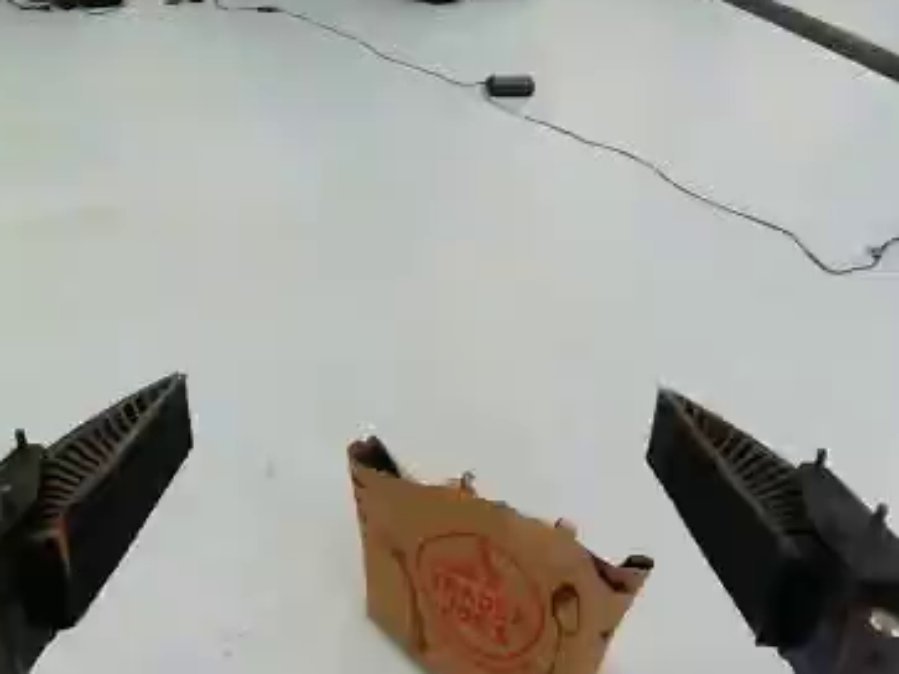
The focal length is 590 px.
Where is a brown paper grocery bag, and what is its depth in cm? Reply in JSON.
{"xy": [479, 615], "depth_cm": 75.8}
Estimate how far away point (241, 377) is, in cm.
121.1
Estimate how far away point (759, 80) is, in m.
2.40
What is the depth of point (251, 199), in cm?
168.1
